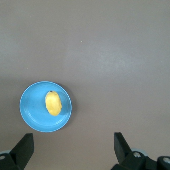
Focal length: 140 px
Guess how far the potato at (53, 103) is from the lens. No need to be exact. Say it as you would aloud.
forty-seven centimetres

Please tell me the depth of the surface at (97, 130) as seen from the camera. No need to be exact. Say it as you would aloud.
fifty-five centimetres

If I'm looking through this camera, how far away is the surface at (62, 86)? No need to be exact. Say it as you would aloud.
fifty-three centimetres

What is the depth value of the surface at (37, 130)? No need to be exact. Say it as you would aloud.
fifty-five centimetres

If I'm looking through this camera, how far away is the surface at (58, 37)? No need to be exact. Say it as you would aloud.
fifty-one centimetres

